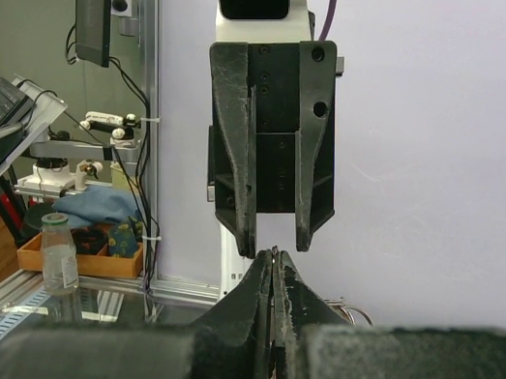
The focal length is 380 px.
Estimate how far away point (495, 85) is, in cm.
68.7
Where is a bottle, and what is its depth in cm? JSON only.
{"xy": [61, 275], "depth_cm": 76.7}
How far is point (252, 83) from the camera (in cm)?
21.6
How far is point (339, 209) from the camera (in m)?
0.80
